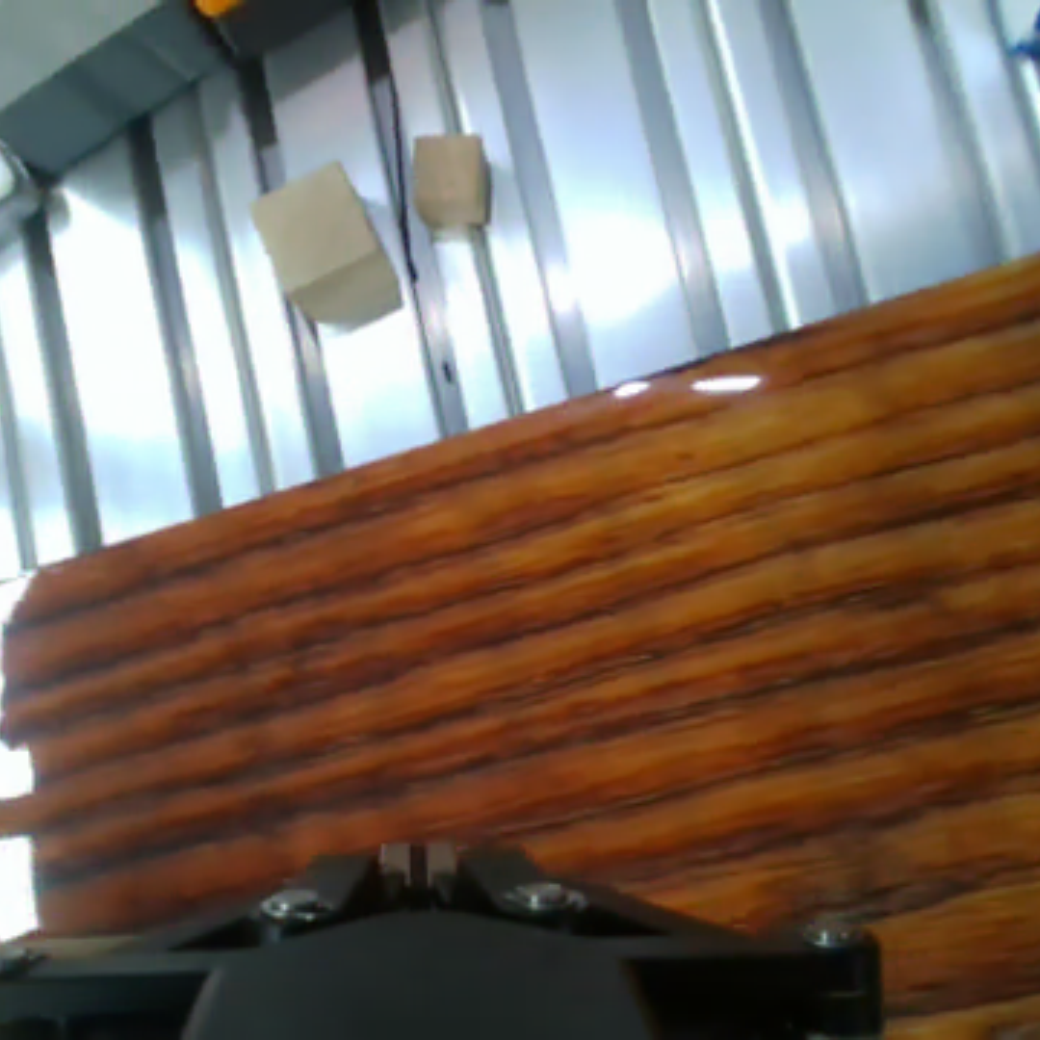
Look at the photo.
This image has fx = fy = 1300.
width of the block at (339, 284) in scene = 3.1 cm
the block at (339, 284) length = 4.6 cm
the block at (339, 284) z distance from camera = 37.8 cm
